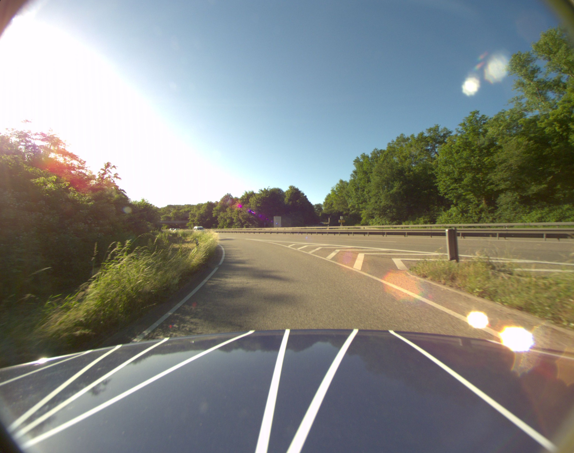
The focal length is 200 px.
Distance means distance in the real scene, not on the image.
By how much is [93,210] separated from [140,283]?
7.34 metres

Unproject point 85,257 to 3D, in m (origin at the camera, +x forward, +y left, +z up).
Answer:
(6.55, 6.59, -0.93)

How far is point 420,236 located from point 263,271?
16998 millimetres

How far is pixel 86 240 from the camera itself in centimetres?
684

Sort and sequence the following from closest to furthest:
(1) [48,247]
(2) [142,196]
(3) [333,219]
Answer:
(1) [48,247] < (2) [142,196] < (3) [333,219]

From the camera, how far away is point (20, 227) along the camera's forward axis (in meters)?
5.75

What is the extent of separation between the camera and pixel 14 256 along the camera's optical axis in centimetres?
492

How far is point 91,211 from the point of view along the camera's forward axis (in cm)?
846

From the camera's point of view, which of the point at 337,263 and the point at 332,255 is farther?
the point at 332,255

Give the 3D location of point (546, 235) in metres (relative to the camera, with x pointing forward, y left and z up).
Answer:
(11.26, -14.41, -0.39)

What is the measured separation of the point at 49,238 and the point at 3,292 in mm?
2956

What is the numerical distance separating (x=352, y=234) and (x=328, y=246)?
11945 mm

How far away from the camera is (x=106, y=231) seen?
8238 mm

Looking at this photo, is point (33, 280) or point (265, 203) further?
point (265, 203)

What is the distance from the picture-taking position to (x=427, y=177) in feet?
139

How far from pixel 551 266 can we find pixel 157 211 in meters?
33.8

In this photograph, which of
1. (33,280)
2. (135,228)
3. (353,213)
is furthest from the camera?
(353,213)

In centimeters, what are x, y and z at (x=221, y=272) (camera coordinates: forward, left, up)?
(800, 263, -173)

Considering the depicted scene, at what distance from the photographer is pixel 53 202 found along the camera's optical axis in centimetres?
776

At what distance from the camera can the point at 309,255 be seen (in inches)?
416

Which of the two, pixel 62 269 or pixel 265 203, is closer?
pixel 62 269

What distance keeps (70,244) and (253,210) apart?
60797mm

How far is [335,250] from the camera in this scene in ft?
38.7
